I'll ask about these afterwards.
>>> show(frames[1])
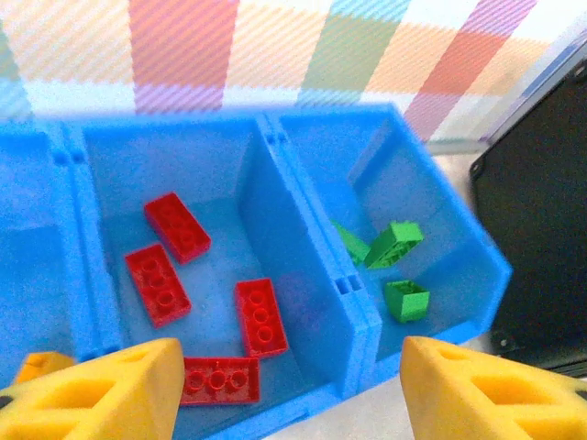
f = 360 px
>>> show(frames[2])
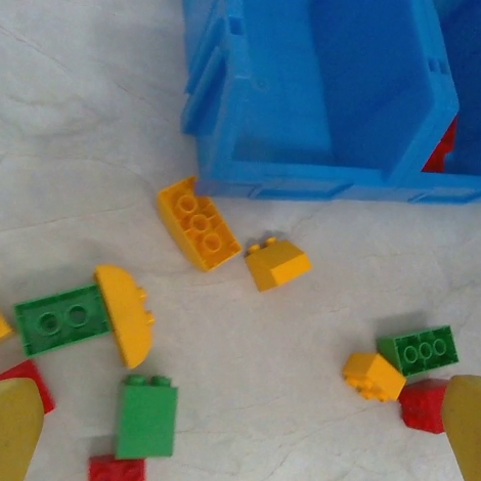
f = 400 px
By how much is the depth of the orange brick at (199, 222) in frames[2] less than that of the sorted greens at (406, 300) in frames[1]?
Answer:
67 millimeters
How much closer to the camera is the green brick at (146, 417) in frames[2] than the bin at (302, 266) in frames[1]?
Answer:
49 millimeters
